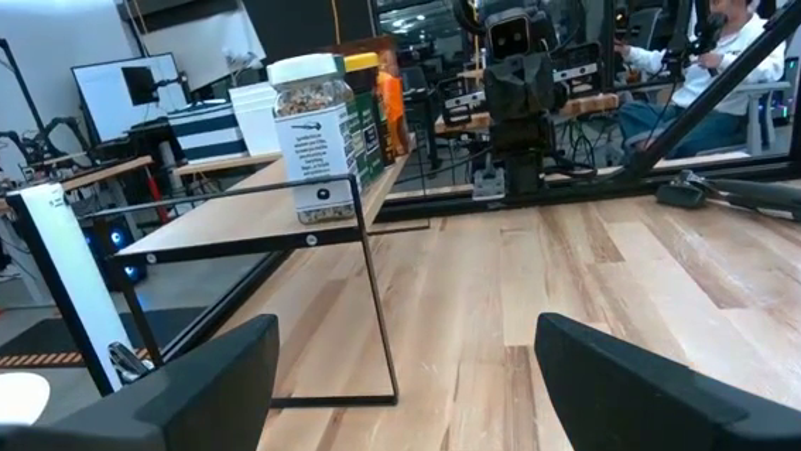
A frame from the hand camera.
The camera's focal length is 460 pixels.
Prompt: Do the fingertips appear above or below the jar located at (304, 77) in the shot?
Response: below

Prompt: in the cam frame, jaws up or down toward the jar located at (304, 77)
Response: up

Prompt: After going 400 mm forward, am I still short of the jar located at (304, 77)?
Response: no

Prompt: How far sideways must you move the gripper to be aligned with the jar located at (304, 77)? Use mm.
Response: 54 left

